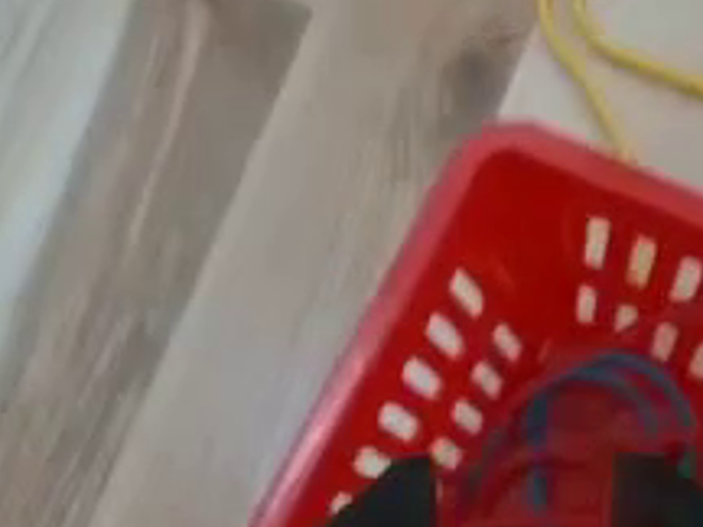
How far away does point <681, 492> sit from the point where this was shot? It's about 92 millimeters away.
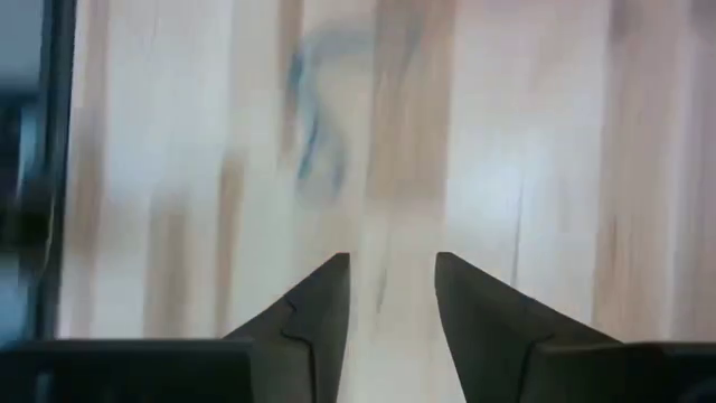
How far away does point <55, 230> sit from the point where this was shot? It's about 217 millimeters away.
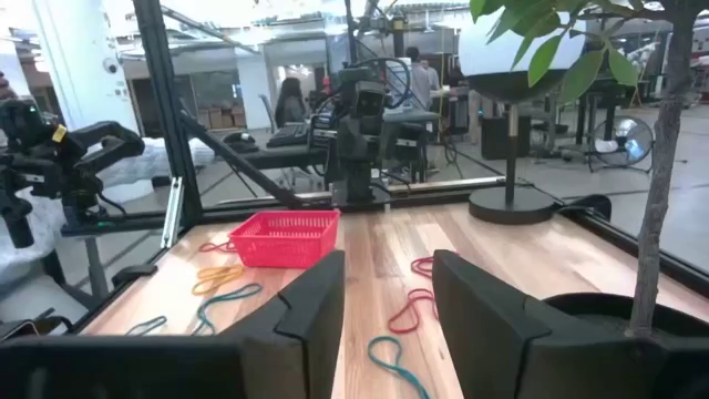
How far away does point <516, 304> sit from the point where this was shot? It's about 71 millimeters away.
